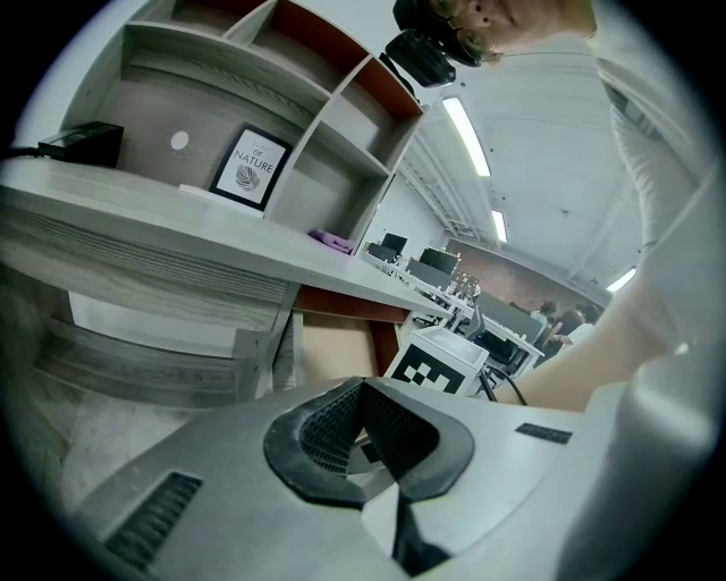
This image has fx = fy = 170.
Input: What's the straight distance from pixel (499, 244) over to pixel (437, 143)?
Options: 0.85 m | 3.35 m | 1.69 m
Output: 3.35 m
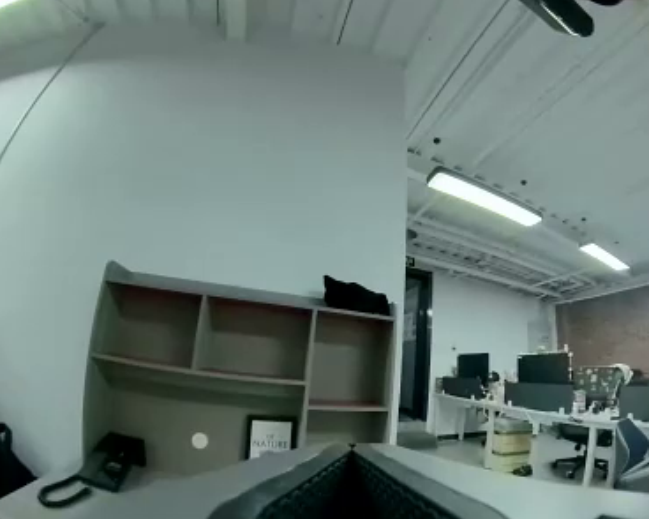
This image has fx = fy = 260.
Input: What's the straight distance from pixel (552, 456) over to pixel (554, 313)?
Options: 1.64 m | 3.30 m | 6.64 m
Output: 3.30 m
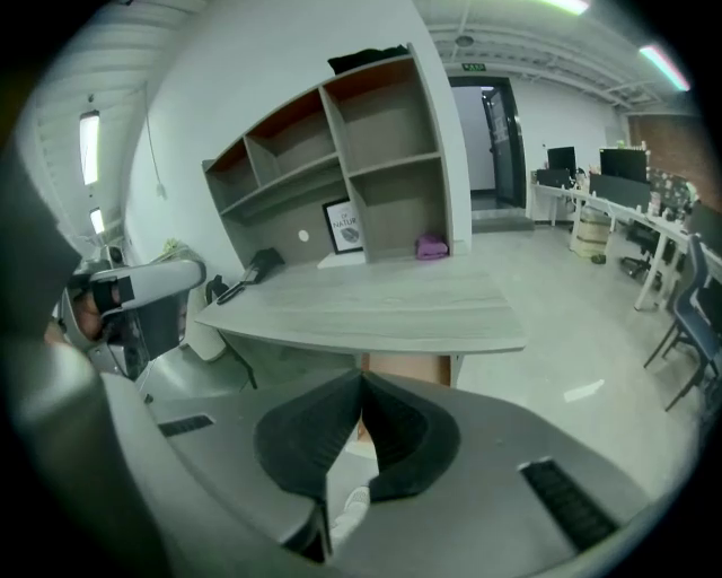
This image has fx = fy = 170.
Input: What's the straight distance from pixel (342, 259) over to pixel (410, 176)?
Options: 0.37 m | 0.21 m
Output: 0.37 m
